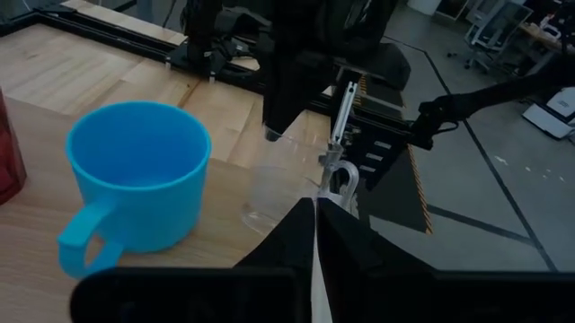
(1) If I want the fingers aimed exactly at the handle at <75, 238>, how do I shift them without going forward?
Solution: Translate 122 millimetres left and 32 millimetres down.
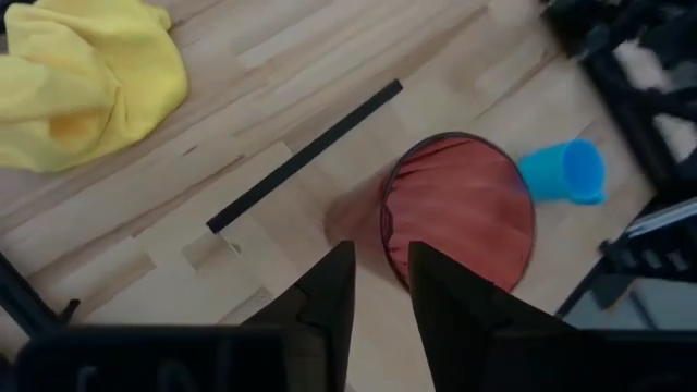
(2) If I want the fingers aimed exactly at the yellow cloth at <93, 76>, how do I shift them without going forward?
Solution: Translate 273 millimetres left and 52 millimetres up.
